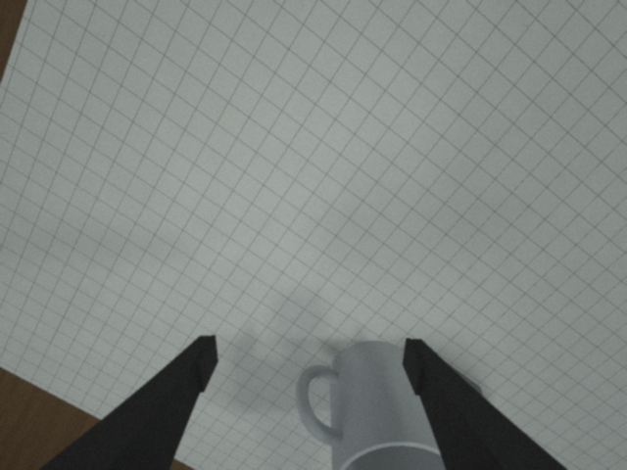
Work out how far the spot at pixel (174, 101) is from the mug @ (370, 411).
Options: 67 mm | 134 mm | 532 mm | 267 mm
267 mm
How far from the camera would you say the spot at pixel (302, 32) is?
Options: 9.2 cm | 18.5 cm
18.5 cm
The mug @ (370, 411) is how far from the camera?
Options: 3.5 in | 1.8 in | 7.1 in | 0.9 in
7.1 in
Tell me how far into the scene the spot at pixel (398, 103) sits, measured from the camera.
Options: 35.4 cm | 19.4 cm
19.4 cm
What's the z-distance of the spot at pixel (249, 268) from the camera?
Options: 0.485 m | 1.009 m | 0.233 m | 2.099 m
0.233 m
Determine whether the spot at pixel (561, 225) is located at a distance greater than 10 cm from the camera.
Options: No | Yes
Yes
